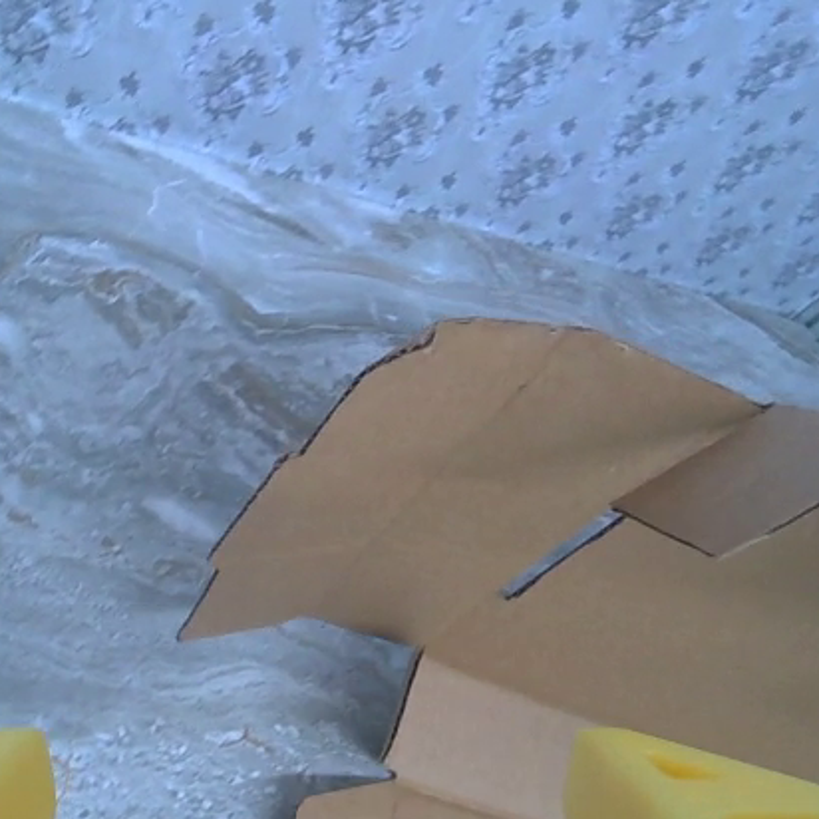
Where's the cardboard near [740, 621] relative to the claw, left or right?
right
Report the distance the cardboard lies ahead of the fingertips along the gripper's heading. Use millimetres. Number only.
148
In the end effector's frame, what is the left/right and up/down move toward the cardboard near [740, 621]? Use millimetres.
right 147, down 85
